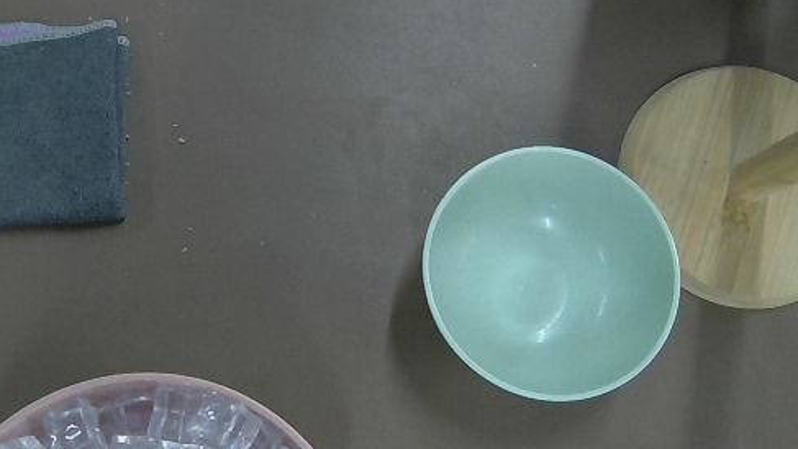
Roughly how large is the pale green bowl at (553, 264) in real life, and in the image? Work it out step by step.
Physical size ≈ 13.4 cm
Edge pixels: (423, 274), (679, 274)
Apparent size = 679 - 423 = 256 px
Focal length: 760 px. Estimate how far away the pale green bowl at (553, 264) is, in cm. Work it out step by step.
Distance = focal length · physical size / apparent size = 760 · 13.4 / 256 = 39.8 cm
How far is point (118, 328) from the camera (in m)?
0.439
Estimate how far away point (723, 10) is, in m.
0.489
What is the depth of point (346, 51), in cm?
47.6
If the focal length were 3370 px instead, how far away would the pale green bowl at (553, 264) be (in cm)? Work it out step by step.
Distance = focal length · physical size / apparent size = 3370 · 13.4 / 256 = 176.4 cm
